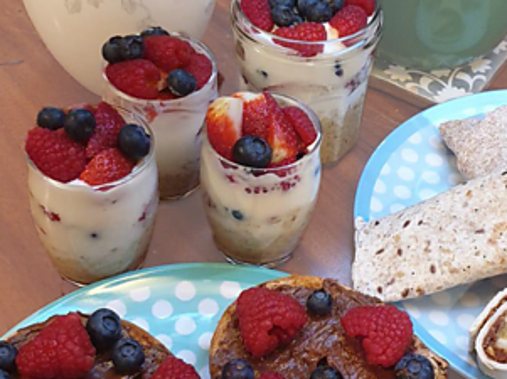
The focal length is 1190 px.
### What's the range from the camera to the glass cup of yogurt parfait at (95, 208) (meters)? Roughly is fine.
Seen from the camera, the glass cup of yogurt parfait at (95, 208) lies at a depth of 0.52 metres.

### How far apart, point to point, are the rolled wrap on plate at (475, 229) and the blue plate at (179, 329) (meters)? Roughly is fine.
A straight line from the rolled wrap on plate at (475, 229) to the blue plate at (179, 329) would be 0.15 metres long.

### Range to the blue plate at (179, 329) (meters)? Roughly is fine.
The depth of the blue plate at (179, 329) is 0.56 metres.

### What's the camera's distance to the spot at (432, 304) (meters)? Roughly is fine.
From the lens, the spot at (432, 304) is about 0.59 metres away.

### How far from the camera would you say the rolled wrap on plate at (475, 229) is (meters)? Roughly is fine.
The range from the camera to the rolled wrap on plate at (475, 229) is 0.59 metres.

